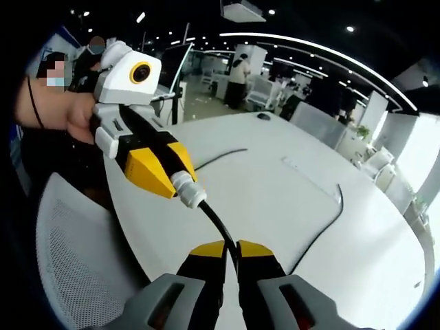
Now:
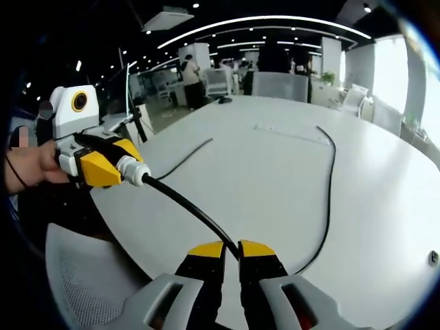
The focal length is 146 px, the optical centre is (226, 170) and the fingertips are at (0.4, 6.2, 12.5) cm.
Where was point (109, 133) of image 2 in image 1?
[161, 124]
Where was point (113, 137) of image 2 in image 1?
[166, 132]
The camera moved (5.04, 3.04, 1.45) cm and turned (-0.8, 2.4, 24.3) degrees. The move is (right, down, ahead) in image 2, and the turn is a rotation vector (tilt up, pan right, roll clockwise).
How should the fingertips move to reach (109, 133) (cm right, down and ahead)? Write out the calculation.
Match in image 1: (161, 124)
Lens distortion: too large to triangulate
Estimated depth ≈ 14.1 cm
Right of the camera ≈ -15.4 cm
Down from the camera ≈ -4.9 cm
From the fingertips = (right, down, depth) − fingertips = (-15.4, -4.9, 14.1) − (0.4, 6.2, 12.5) = (-15.8, -11.1, 1.6) cm
Between the fingers? no
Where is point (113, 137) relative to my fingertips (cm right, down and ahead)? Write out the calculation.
Match in image 1: (166, 132)
Lens distortion: too large to triangulate
Estimated depth ≈ 13.4 cm
Right of the camera ≈ -13.7 cm
Down from the camera ≈ -4.1 cm
From the fingertips = (right, down, depth) − fingertips = (-13.7, -4.1, 13.4) − (0.4, 6.2, 12.5) = (-14.1, -10.3, 0.9) cm
Between the fingers? no
